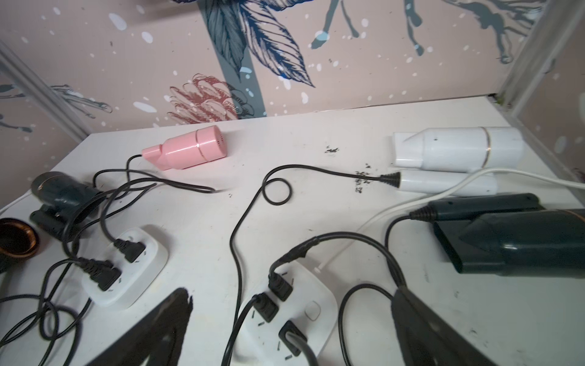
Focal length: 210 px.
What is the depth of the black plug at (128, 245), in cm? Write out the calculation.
True size ≈ 3.2 cm
Edges: (122, 239), (138, 255)
Apparent size = √((138 − 122)² + (255 − 239)²) = 23 px
Distance = focal length × true size ÷ apparent size = 210 × 3.2 ÷ 23 = 29.2 cm
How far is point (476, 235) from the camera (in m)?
0.230
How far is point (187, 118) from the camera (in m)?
0.621
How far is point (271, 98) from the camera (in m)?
0.549
